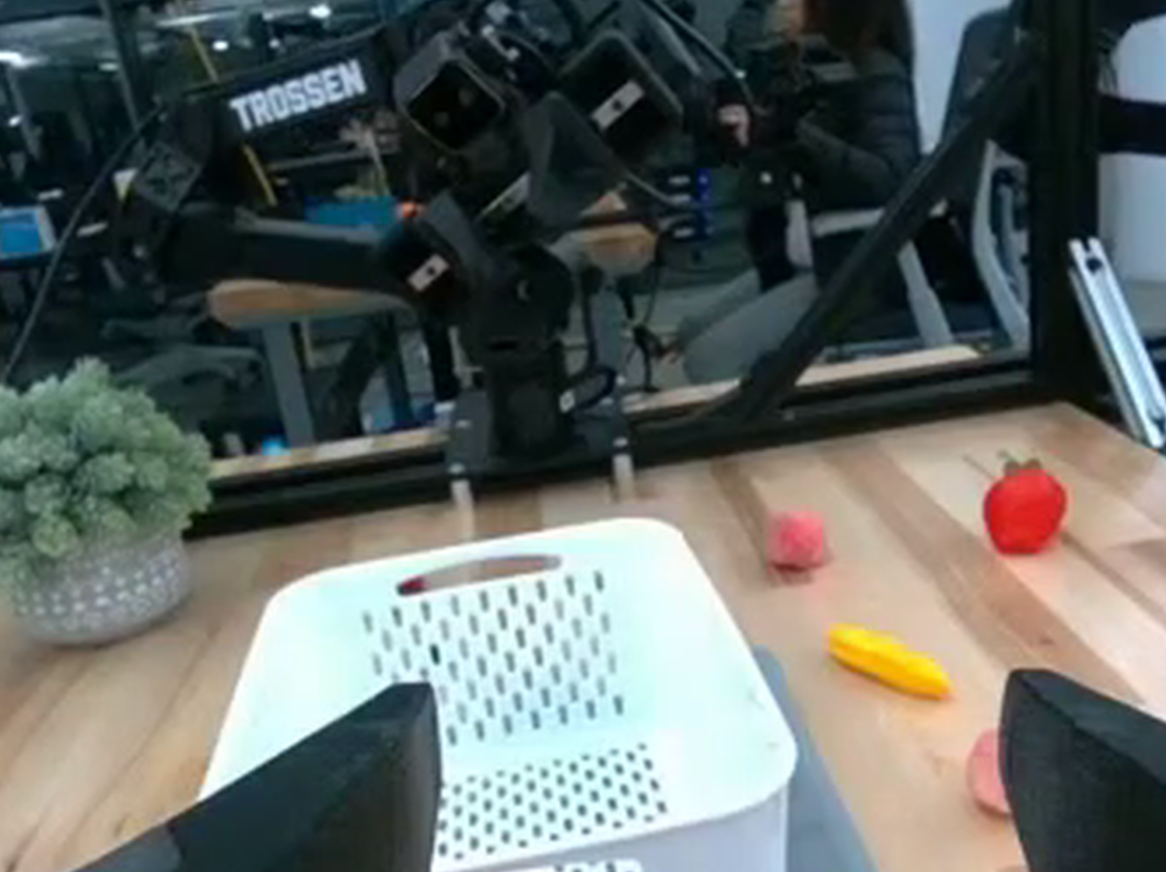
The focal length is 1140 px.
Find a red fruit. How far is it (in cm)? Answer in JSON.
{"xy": [1024, 513], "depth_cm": 55.4}
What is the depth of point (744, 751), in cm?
32.9
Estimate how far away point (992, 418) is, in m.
0.762
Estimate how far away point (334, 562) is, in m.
0.677
